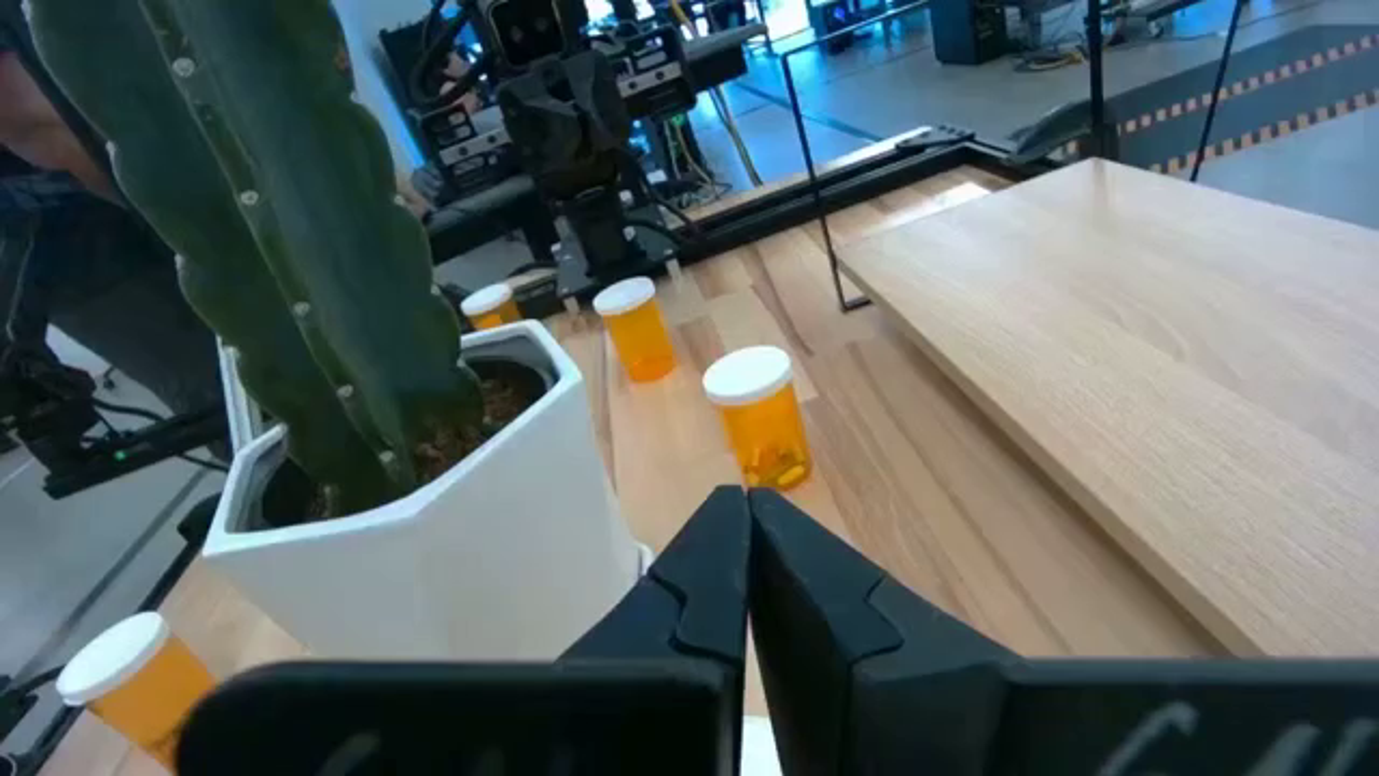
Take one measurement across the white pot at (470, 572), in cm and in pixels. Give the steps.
Real span ≈ 11.7 cm
Edge pixels: (265, 613), (597, 454)
Apparent span = sqrt((597 - 265)^2 + (613 - 454)^2) = 368 px
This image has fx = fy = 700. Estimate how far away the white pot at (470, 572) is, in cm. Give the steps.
Depth = focal length * real span / apparent span = 700 * 11.7 / 368 = 22.3 cm
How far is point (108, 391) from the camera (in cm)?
78.3
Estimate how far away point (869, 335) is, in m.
0.47
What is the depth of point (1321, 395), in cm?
24.7
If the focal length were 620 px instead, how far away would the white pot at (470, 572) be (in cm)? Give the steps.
Depth = focal length * real span / apparent span = 620 * 11.7 / 368 = 19.7 cm
